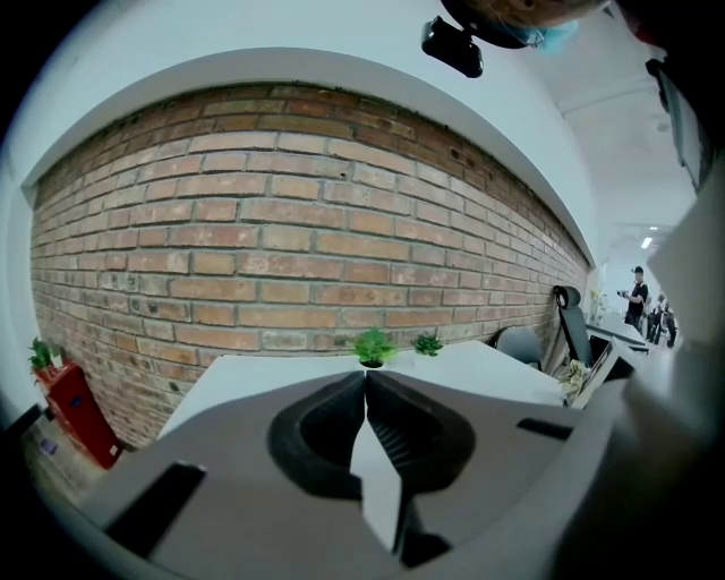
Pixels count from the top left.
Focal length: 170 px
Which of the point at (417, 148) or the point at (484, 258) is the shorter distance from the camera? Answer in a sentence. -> The nearer to the camera, of the point at (417, 148) and the point at (484, 258), is the point at (417, 148).
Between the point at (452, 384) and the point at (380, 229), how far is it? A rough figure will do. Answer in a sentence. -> The segment joining the point at (380, 229) and the point at (452, 384) has a length of 384 millimeters.
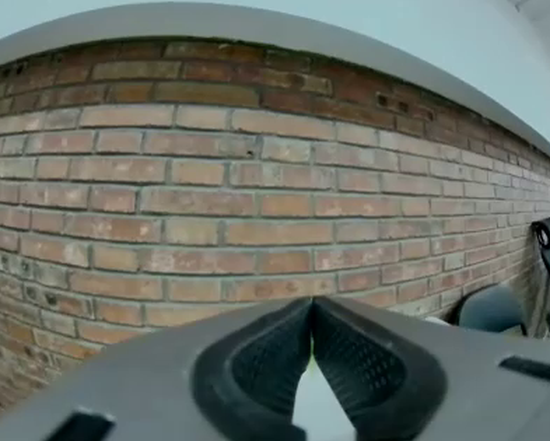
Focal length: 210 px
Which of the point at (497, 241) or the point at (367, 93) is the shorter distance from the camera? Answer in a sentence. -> The nearer to the camera, of the point at (497, 241) and the point at (367, 93), is the point at (367, 93).
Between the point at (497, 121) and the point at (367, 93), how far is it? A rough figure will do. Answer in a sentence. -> The segment joining the point at (367, 93) and the point at (497, 121) has a length of 601 millimeters.
